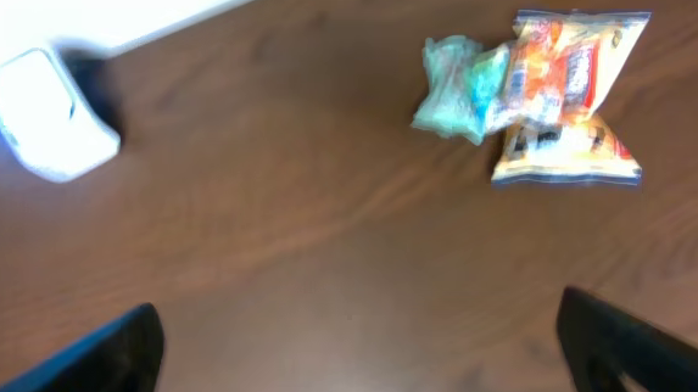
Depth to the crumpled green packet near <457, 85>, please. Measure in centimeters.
Approx. 44 cm.
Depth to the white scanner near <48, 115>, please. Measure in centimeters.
Approx. 44 cm.
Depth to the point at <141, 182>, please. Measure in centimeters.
Approx. 49 cm.
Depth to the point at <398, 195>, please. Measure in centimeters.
Approx. 46 cm.
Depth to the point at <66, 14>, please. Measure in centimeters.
Approx. 45 cm.
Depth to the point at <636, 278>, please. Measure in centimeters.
Approx. 41 cm.
